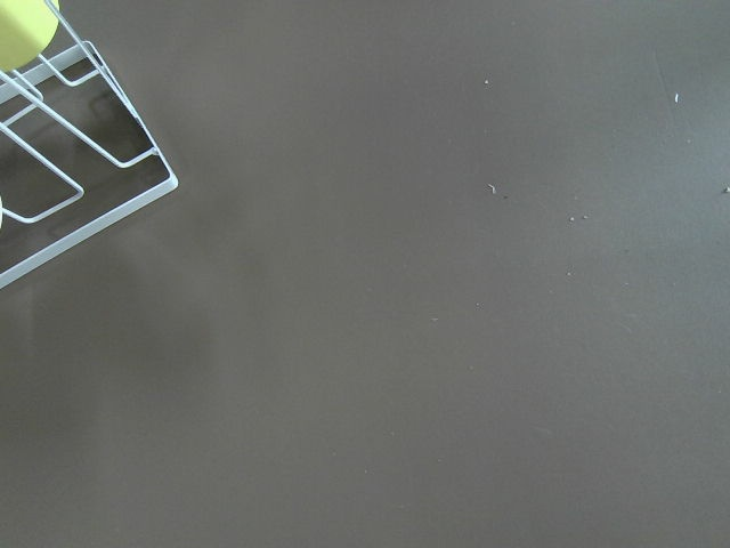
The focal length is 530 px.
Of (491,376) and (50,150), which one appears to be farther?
(50,150)

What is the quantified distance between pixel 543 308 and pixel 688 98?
206 mm

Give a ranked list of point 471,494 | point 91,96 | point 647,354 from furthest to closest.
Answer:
point 91,96 → point 647,354 → point 471,494

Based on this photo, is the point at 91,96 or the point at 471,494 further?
the point at 91,96

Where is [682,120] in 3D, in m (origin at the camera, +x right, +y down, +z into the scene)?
(0.240, -0.118, 0.400)

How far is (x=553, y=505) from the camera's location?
0.335m

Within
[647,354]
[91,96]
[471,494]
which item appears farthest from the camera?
[91,96]

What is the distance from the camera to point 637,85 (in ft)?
1.330

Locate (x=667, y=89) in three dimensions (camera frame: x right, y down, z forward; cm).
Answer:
(23.2, -14.4, 40.5)

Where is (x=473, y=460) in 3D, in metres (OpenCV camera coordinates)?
(0.069, 0.117, 0.339)

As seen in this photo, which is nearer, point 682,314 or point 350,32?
point 682,314

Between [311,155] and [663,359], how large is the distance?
0.280 meters

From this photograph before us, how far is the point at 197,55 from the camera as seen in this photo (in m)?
0.397

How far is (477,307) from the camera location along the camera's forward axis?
36.1cm

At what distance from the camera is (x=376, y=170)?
0.382 m

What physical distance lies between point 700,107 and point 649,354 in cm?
19.7

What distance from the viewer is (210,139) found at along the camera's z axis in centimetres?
38.2

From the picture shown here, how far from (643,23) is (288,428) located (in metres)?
0.409

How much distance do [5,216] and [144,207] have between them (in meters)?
0.094

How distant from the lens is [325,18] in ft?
1.340

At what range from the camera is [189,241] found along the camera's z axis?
36.5 centimetres

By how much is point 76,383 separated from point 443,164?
11.33 inches

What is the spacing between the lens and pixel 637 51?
0.412 meters
